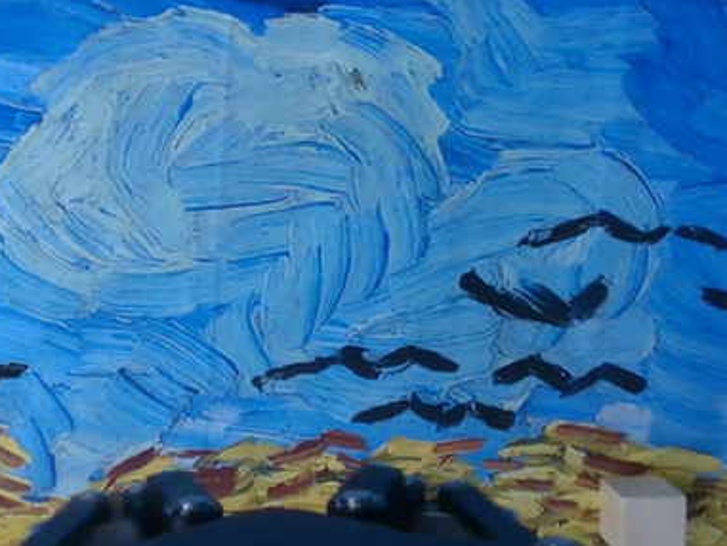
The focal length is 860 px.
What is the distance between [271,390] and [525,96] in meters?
0.189

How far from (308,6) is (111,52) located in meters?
0.097

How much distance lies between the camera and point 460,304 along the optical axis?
0.431 meters

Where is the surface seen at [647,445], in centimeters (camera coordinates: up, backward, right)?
(-8.5, -44.4, 13.9)

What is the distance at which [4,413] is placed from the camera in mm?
415

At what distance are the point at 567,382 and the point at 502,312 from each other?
0.047 meters

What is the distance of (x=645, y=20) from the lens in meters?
0.424

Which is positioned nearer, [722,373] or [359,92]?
[359,92]

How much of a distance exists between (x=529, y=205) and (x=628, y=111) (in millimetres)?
65

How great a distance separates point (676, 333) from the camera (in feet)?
1.445

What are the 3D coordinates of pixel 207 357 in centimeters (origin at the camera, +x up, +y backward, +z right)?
(-4.2, -42.0, -7.7)

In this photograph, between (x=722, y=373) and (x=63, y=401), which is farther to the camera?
(x=722, y=373)

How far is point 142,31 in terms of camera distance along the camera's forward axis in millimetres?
403

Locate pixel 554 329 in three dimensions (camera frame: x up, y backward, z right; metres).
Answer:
(-0.027, -0.435, 0.093)

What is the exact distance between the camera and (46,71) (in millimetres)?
401

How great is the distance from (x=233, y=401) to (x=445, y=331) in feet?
0.362

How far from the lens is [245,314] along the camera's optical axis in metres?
0.420

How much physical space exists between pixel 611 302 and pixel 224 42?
22.7 centimetres

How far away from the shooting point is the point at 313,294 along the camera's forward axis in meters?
0.423

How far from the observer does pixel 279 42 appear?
41.0 centimetres
